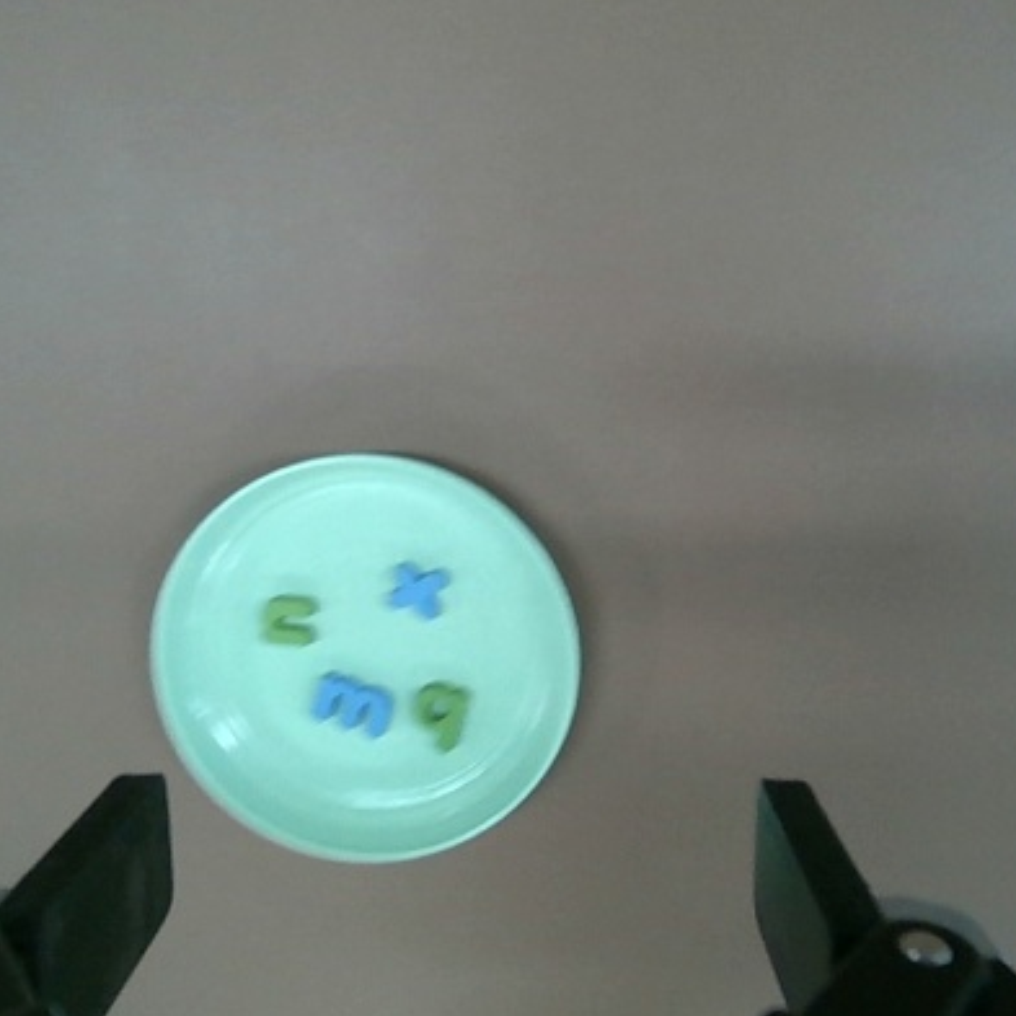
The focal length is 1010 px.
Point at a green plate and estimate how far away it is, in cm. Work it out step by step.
Position in the image: (365, 642)
Opposite edges: (153, 657), (577, 657)
Size in pixels = 577 - 153 = 424 px
True size ~ 20.0 cm
Distance = focal length * true size / size in pixels = 1010 * 20.0 / 424 = 47.6 cm
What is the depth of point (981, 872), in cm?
50.6
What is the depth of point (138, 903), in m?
0.14
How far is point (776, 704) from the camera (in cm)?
49.4
